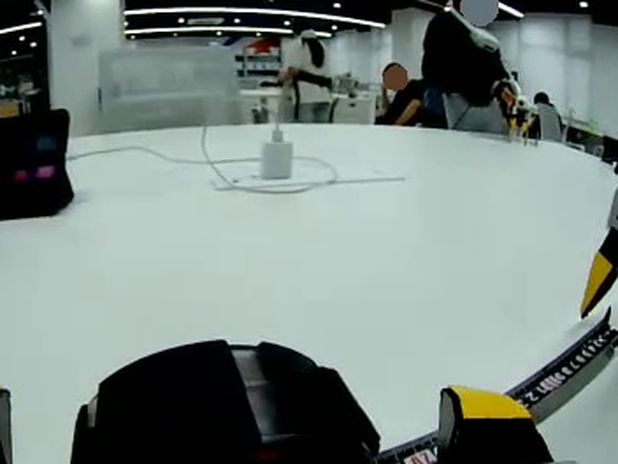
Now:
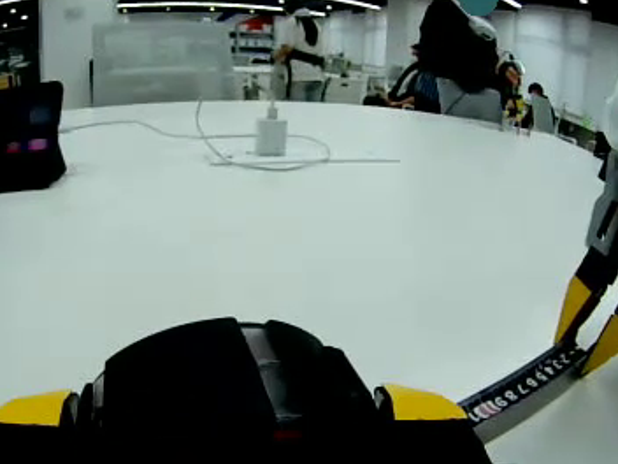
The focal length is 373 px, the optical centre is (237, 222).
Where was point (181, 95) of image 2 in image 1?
[189, 120]
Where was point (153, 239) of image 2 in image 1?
[157, 265]
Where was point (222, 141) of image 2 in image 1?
[227, 165]
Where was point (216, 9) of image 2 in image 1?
[223, 33]
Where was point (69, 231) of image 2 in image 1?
[74, 257]
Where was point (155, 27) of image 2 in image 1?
[161, 52]
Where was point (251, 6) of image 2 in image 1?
[258, 29]
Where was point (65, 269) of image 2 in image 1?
[70, 295]
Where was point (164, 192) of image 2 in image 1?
[169, 217]
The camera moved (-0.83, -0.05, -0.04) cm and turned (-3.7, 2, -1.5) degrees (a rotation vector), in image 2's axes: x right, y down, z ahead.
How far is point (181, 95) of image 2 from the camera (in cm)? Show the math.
Same point in image 1: (189, 120)
Lens distortion: too large to triangulate
Estimated depth ≈ 114.4 cm
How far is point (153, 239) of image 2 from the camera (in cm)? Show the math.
Same point in image 1: (157, 265)
Lens distortion: small
Without the rotation = (157, 265) rotated by (3.7, -2, 1.5) degrees = (143, 239)
Shift in x = 143 - 153 = -10 px
Pixels from centre = 143 - 237 = -94 px
Depth = (focal length * move right - pixels from centre * move ahead) / shift = (373 * (-0.83) - (-94) * (-0.04)) / (-10) = (-309.59 - 3.76) / (-10) = -313.35 / (-10) = 31.3 cm
